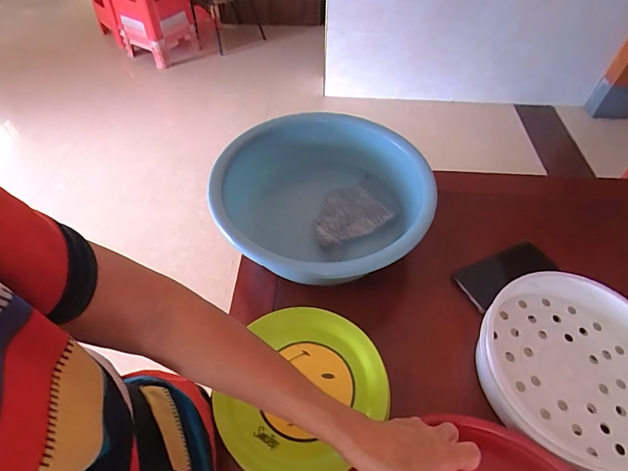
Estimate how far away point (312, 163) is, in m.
0.52
